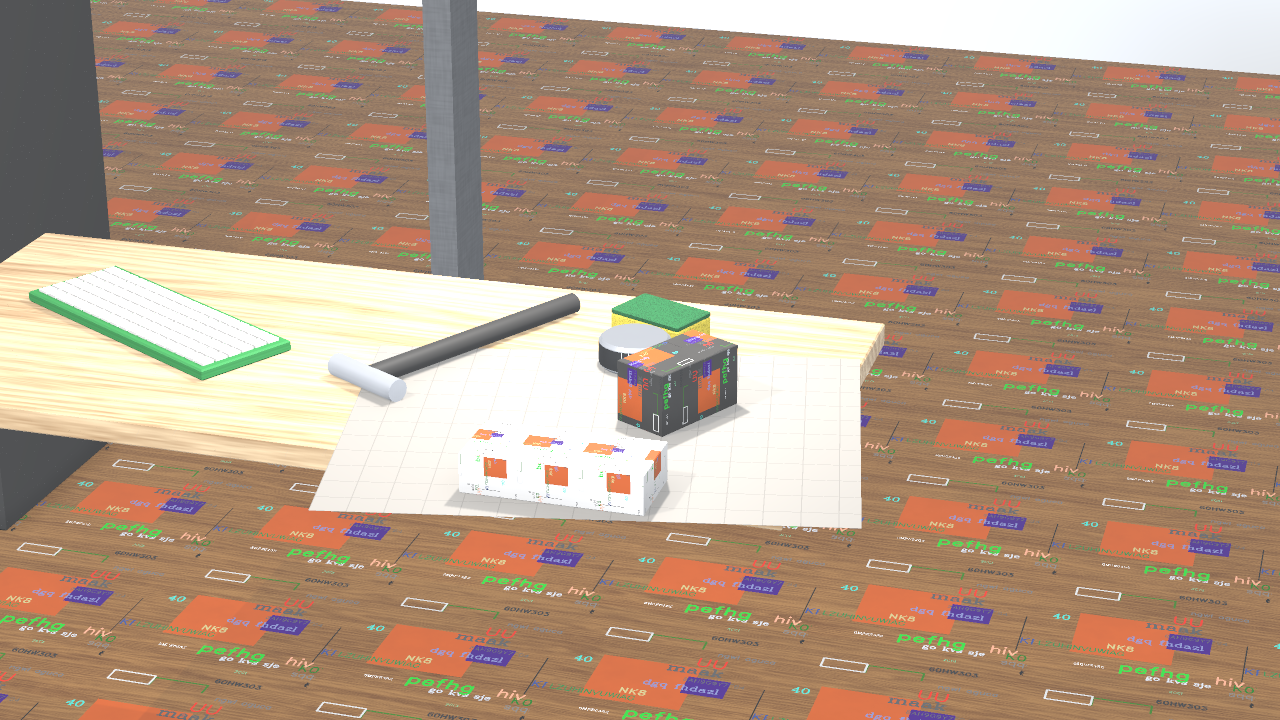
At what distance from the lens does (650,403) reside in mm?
2857

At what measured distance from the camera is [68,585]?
436.8 cm

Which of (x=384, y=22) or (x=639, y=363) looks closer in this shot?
(x=639, y=363)

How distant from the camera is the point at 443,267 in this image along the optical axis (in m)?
5.148

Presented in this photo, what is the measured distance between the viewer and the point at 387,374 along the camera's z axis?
9.696 feet

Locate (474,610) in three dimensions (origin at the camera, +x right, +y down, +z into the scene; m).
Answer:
(-0.273, 0.413, 4.286)

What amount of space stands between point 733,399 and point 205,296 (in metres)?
0.733

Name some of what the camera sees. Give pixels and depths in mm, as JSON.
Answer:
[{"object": "box", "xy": [677, 382], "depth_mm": 2854}]

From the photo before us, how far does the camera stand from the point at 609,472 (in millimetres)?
2671

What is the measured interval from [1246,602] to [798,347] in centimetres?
152.1

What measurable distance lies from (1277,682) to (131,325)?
1946mm

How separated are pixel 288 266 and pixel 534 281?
2.335 m

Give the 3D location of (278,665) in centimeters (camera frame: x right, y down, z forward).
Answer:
(-57.3, 48.4, 411.8)

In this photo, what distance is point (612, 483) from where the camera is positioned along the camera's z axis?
2.675 metres

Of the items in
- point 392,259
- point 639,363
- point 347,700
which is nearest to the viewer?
point 639,363

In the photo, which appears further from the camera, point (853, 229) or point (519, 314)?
point (853, 229)

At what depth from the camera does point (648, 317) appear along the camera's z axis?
10.142ft

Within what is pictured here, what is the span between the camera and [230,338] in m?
3.080
